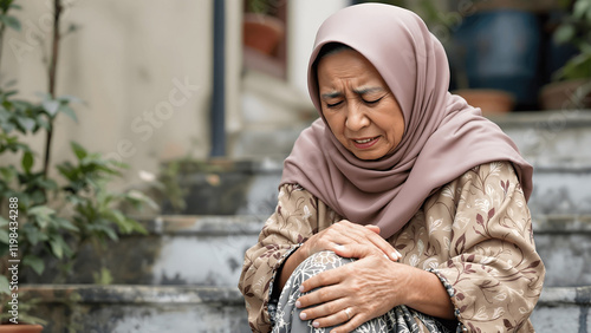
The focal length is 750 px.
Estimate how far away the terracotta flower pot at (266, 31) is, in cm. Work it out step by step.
Endpoints: (264, 14), (264, 53)
True size ≈ 26.9 cm
Apparent size = 53 − 14 = 39 px
Depth = focal length × true size ÷ apparent size = 750 × 26.9 ÷ 39 = 517.3 cm
